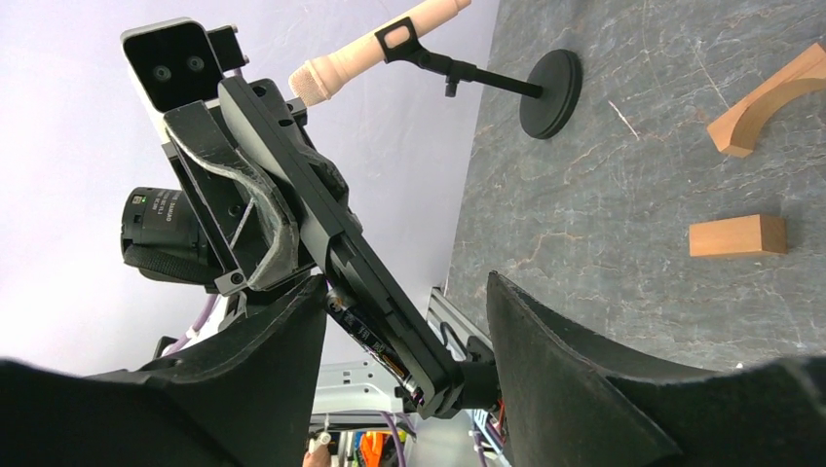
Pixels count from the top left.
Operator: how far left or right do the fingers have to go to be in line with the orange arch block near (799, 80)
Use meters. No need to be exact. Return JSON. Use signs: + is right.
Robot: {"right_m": 0.25}
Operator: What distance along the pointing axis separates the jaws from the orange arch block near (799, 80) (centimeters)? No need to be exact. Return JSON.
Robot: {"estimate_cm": 16}
